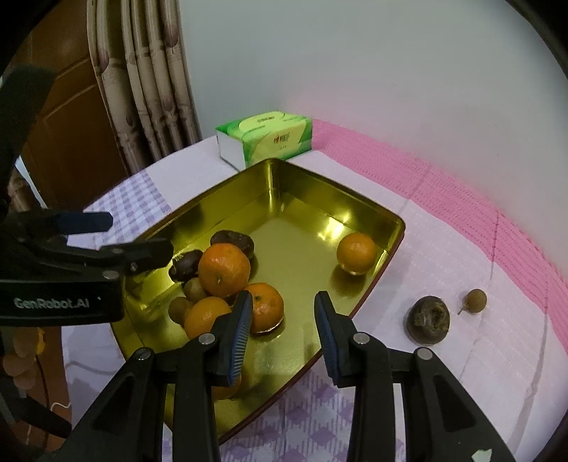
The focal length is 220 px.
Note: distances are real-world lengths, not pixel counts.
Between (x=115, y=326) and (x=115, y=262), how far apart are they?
8.8cm

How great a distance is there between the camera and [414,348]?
0.14m

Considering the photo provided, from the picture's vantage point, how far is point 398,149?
36.6cm

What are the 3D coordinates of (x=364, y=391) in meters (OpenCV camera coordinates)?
(0.024, 0.045, 0.050)

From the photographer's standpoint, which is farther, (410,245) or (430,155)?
(430,155)

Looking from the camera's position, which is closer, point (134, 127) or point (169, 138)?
point (134, 127)

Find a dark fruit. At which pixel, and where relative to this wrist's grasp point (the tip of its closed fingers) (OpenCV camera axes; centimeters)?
(428, 319), offset (11.6, 2.7, 1.1)

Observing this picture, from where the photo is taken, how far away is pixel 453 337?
143 mm

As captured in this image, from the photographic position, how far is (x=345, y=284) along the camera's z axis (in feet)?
0.63

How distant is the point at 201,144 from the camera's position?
16.41 inches

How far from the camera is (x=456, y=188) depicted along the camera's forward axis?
0.940ft

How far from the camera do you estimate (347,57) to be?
31.4cm

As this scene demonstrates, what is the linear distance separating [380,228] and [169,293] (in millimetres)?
216

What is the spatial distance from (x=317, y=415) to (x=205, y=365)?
0.11 meters

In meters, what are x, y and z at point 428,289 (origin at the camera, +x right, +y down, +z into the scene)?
(0.145, 0.048, 0.181)

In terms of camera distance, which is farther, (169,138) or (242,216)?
(169,138)

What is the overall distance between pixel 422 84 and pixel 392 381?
1.398 feet

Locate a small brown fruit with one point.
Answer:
(475, 301)

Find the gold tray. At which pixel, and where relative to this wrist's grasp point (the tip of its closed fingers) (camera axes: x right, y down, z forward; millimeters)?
[392, 227], offset (101, -49, 57)

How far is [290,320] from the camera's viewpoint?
0.17 metres
